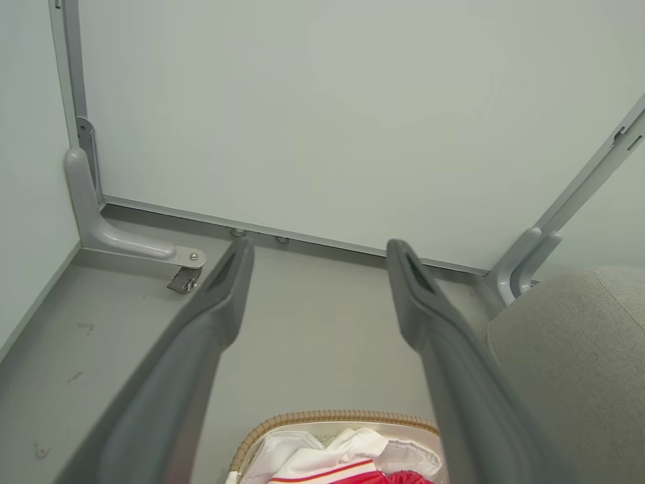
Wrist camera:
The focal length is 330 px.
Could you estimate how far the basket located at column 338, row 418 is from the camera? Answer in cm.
About 40.1 cm.
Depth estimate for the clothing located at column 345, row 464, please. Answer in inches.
About 15.8 in.
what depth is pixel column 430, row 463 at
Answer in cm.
About 42.7 cm.
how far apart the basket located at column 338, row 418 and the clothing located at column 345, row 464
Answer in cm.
About 5.7 cm.
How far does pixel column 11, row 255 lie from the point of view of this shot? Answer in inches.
About 14.6 in.
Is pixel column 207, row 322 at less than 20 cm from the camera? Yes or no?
Yes.
